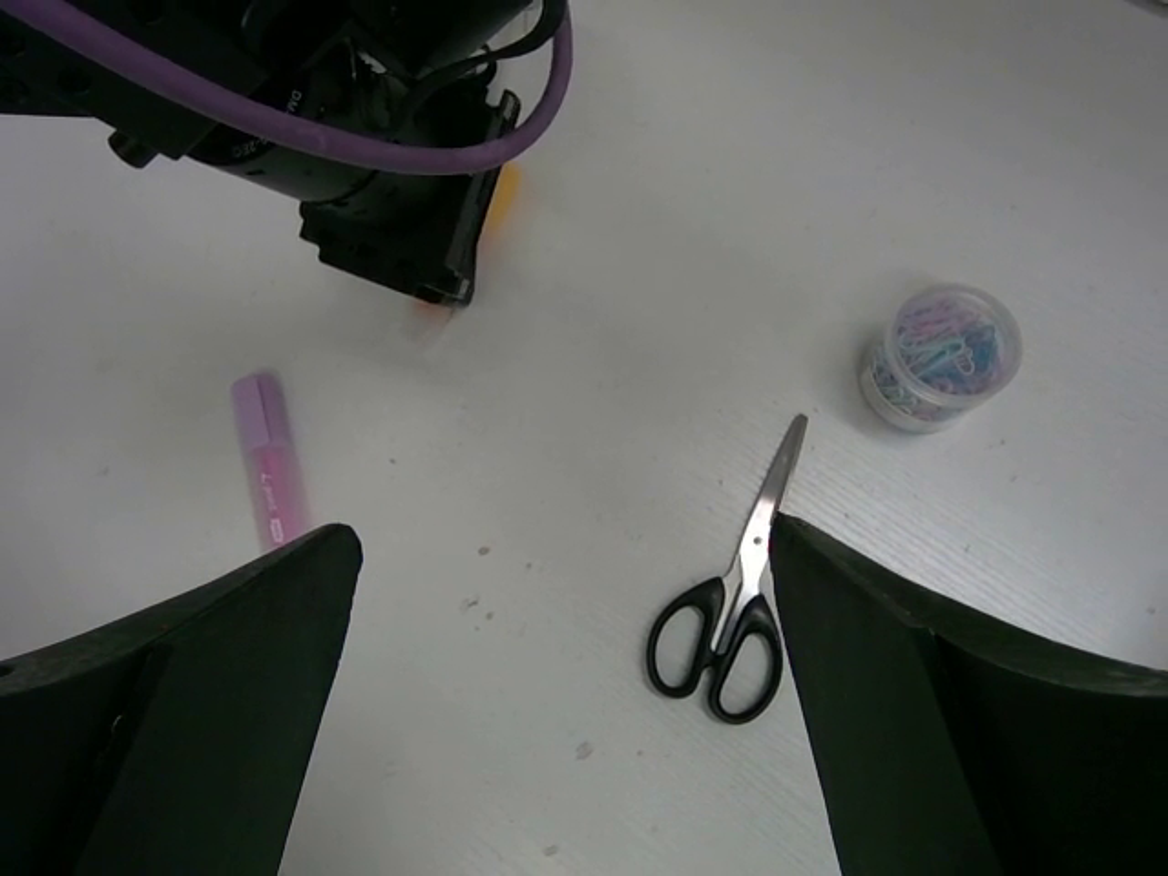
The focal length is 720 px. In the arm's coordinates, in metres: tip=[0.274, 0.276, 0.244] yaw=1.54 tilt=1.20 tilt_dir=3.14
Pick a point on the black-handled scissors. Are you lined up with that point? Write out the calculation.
Black-handled scissors: pixel (736, 612)
Spot straight below the gripper: (608, 624)
Error right in the picture: about 0.062 m
Error up in the picture: about 0.004 m
Picture right, in the arm's axes = (cos(yaw), sin(yaw)) = (cos(1.54), sin(1.54)) = (0.031, 1.000)
Picture up, in the arm's axes = (-sin(yaw), cos(yaw)) = (-1.000, 0.031)
Move = error right * picture right + error up * picture up = 0.062 * (0.031, 1.000) + 0.004 * (-1.000, 0.031) = (-0.002, 0.062) m
Goal = tip + move = (0.274, 0.276) + (-0.002, 0.062) = (0.272, 0.338) m
Length of the move = sqrt((-0.002)^2 + 0.062^2) = 0.062 m
Lined up (within 0.02 m)? 0.062 >= 0.02, so no
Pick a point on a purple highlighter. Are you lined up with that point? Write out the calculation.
Purple highlighter: pixel (258, 396)
Spot straight below the gripper: (608, 624)
Error right in the picture: about -0.186 m
Error up in the picture: about 0.118 m
Picture right, in the arm's axes = (cos(yaw), sin(yaw)) = (cos(1.54), sin(1.54)) = (0.031, 1.000)
Picture up, in the arm's axes = (-sin(yaw), cos(yaw)) = (-1.000, 0.031)
Move = error right * picture right + error up * picture up = -0.186 * (0.031, 1.000) + 0.118 * (-1.000, 0.031) = (-0.124, -0.182) m
Goal = tip + move = (0.274, 0.276) + (-0.124, -0.182) = (0.150, 0.094) m
Length of the move = sqrt((-0.124)^2 + (-0.182)^2) = 0.220 m
Lined up (within 0.02 m)? 0.220 >= 0.02, so no
